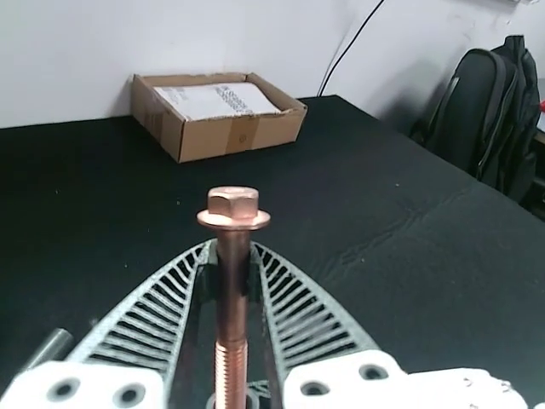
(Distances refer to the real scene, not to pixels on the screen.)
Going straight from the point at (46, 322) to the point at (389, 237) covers 37 cm.
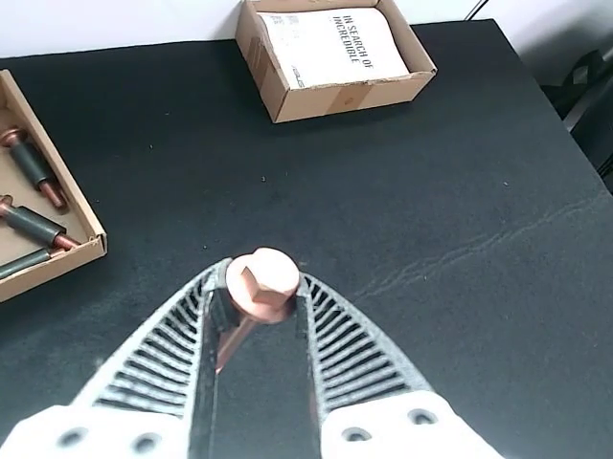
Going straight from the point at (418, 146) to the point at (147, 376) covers 47 cm.
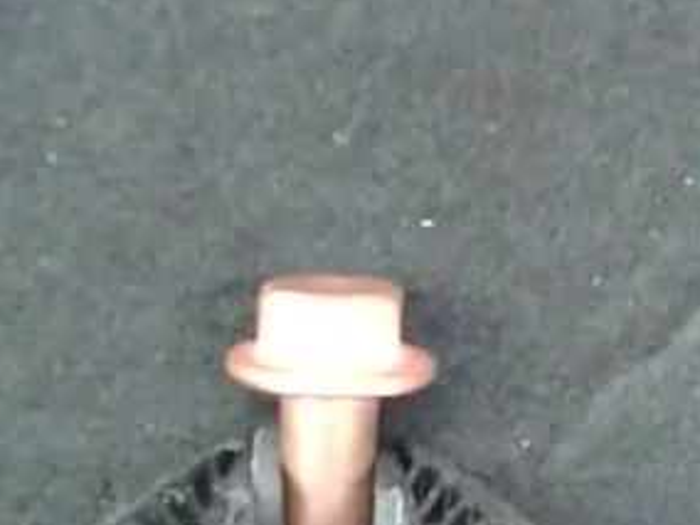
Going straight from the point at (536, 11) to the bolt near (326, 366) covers 5 cm.
